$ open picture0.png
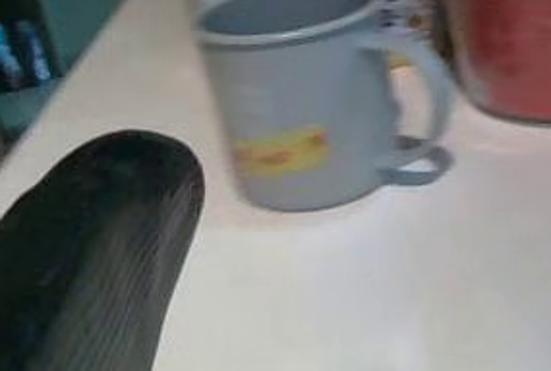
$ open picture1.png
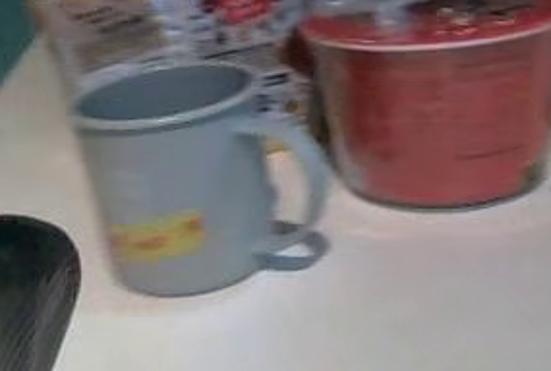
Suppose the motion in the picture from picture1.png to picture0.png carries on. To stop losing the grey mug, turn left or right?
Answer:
right
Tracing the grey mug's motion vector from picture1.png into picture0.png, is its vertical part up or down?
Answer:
up
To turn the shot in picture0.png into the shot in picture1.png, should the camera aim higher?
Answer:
yes
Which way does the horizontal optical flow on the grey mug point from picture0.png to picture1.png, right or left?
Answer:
left
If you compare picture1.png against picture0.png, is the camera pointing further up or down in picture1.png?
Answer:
up
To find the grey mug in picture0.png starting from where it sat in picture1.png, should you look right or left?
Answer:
right
